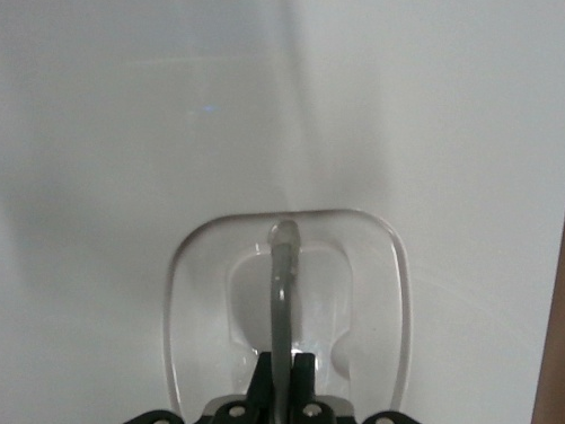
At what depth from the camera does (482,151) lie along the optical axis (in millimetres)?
165

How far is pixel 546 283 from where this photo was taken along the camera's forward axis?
7.04 inches

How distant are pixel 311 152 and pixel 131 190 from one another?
6.5 cm

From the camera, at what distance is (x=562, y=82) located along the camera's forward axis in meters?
0.17

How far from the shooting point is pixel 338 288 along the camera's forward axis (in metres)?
0.16

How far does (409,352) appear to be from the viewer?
0.569ft

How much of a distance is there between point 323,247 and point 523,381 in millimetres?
116

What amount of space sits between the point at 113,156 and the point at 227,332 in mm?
75

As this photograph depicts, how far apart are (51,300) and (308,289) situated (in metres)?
0.09

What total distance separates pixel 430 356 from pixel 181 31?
0.16m

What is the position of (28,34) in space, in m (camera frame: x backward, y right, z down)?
(-0.143, -0.078, -0.055)

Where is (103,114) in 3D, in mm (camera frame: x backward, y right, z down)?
(-154, -61, -33)

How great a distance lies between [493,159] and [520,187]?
1.8 cm

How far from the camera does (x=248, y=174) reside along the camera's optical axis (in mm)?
157

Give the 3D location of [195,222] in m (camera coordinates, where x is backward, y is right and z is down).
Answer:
(-0.161, -0.031, 0.004)

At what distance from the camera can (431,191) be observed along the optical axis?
165 millimetres

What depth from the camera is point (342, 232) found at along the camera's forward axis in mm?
165

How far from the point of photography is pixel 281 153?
155 mm
